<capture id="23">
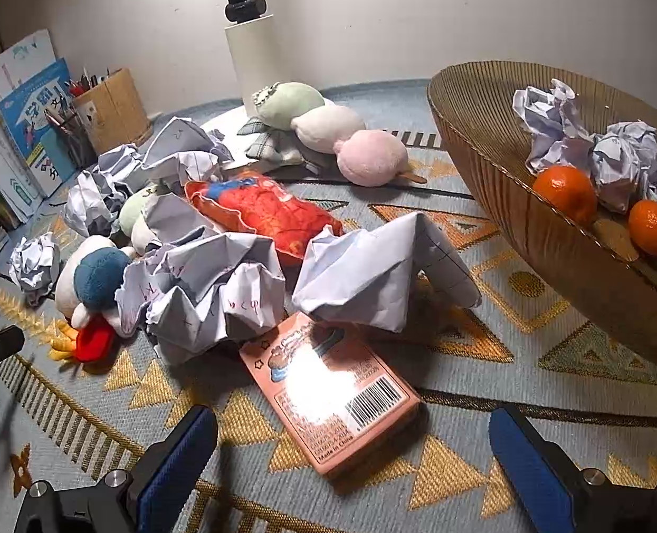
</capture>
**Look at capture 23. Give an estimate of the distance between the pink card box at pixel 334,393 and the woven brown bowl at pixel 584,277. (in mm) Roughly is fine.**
86 millimeters

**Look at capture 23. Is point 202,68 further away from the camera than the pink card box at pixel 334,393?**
Yep

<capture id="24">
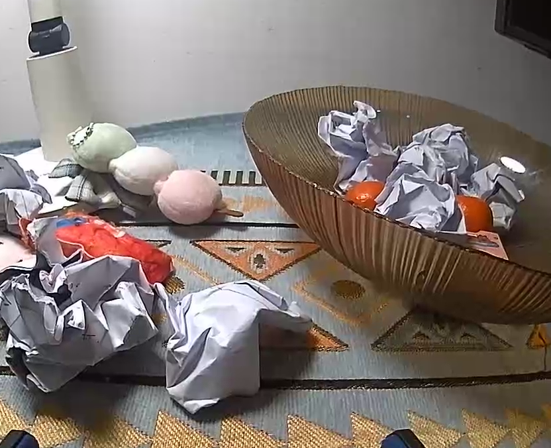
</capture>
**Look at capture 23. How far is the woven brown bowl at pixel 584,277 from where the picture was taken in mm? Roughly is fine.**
71 millimeters

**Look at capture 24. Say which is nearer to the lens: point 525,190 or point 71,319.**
Point 71,319

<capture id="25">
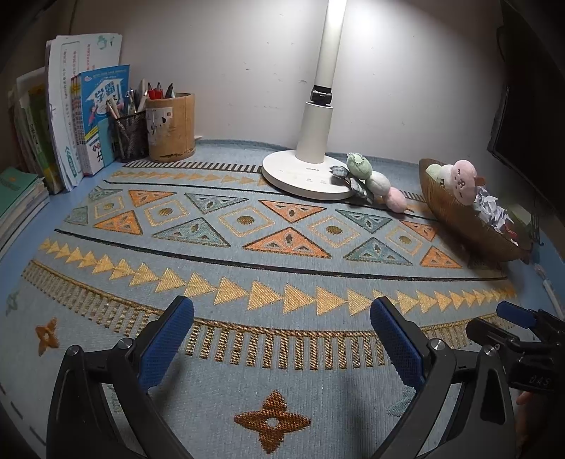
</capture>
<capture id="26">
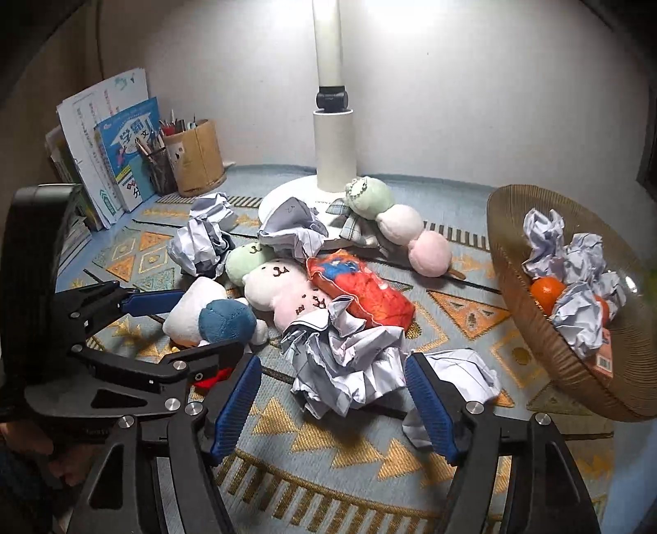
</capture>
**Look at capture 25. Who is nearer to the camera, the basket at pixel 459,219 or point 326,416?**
Point 326,416

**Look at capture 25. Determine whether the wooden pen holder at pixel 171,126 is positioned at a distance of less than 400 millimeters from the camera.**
Yep

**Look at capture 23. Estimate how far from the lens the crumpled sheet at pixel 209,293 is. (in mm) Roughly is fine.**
116 millimeters

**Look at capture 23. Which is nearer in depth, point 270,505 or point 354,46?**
Point 270,505

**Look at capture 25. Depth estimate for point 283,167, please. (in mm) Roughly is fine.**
317 millimeters

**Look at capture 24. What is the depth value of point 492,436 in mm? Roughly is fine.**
146 millimeters

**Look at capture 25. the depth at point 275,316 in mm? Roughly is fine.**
154 millimeters

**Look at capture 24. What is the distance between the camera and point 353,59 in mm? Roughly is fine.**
379 millimeters

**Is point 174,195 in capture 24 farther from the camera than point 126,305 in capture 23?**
Yep

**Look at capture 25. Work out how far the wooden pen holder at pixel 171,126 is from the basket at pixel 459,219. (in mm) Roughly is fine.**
455 millimeters

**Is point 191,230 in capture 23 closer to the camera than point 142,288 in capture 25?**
Yep

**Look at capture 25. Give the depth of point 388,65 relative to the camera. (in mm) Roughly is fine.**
275 millimeters

